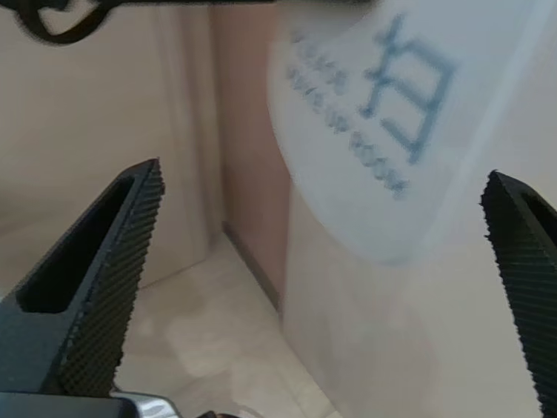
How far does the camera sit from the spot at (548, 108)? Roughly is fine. 315 millimetres.
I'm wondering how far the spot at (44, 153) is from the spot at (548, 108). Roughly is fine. 725 millimetres.
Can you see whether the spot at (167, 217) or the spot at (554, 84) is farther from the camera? The spot at (167, 217).
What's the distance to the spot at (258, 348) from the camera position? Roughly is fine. 1006 millimetres.
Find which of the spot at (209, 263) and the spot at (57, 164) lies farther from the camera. The spot at (209, 263).
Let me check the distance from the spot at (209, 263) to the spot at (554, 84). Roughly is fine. 937 millimetres.
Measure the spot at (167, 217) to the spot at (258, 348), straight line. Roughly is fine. 339 millimetres.
